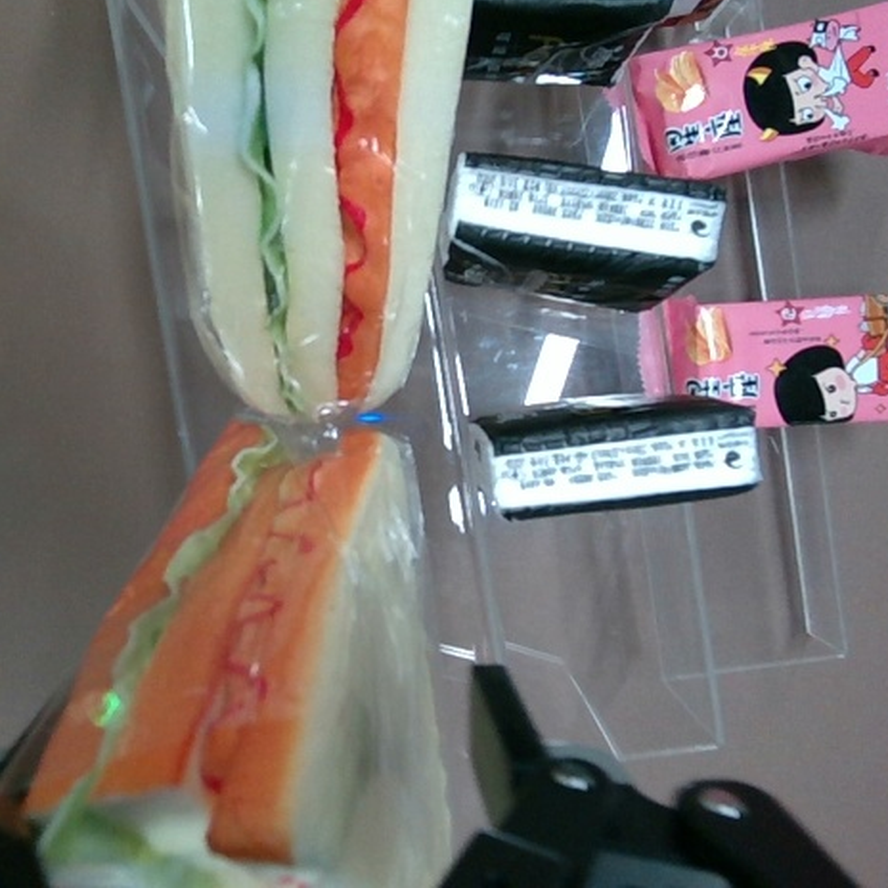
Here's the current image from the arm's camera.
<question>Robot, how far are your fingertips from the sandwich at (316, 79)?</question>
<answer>~11.8 centimetres</answer>
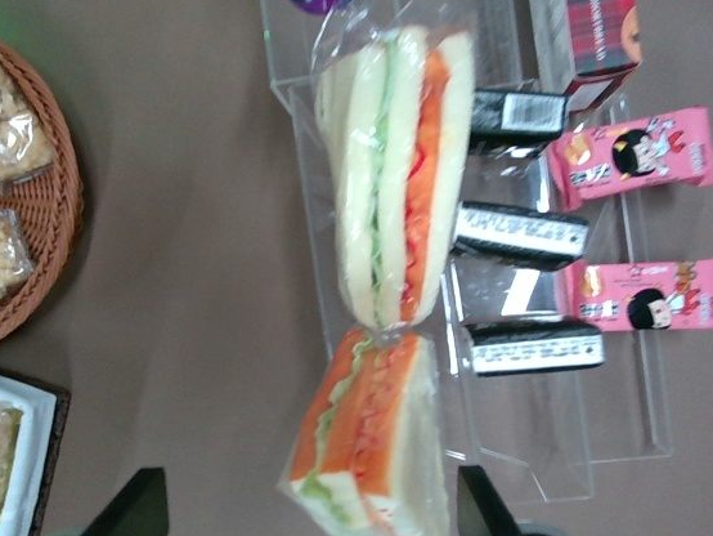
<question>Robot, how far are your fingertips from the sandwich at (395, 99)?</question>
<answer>~13.8 centimetres</answer>
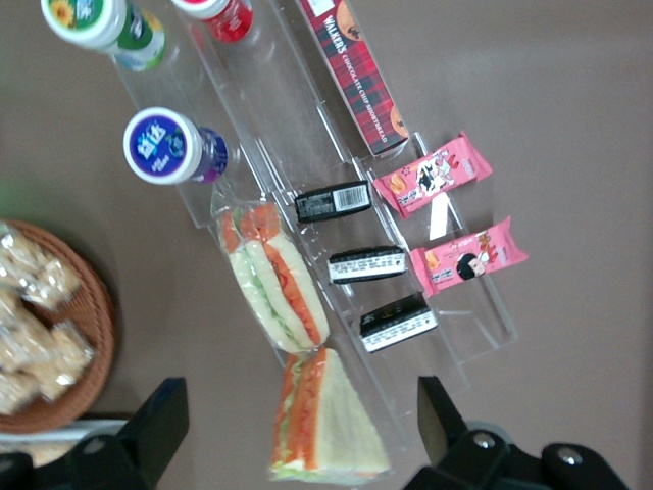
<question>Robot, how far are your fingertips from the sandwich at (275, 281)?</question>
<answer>~14.8 centimetres</answer>
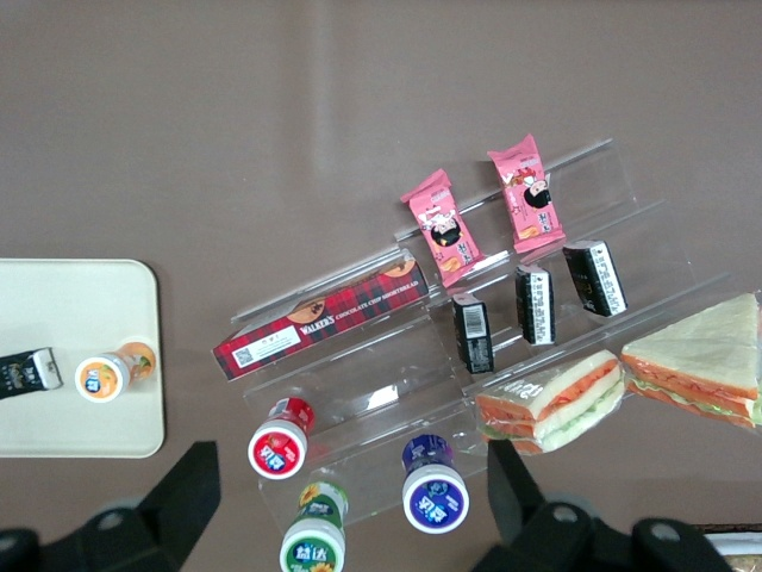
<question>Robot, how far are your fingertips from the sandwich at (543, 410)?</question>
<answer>~25.2 centimetres</answer>
